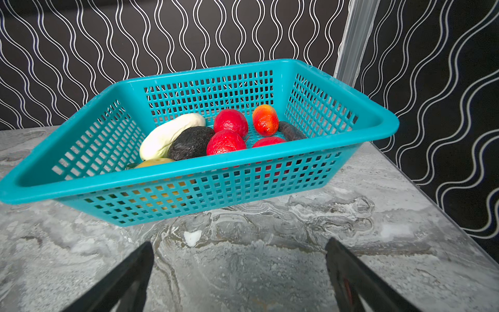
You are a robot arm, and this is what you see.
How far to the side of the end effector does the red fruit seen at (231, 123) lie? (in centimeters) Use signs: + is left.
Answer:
+1.2
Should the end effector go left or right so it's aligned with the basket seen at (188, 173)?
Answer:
left
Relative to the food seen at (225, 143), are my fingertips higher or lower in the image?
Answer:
lower
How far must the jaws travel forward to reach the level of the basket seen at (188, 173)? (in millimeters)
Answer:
52
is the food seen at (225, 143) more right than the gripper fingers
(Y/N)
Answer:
N
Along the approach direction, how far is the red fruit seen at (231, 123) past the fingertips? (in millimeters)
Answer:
210
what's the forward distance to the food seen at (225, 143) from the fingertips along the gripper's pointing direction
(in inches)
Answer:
6.0
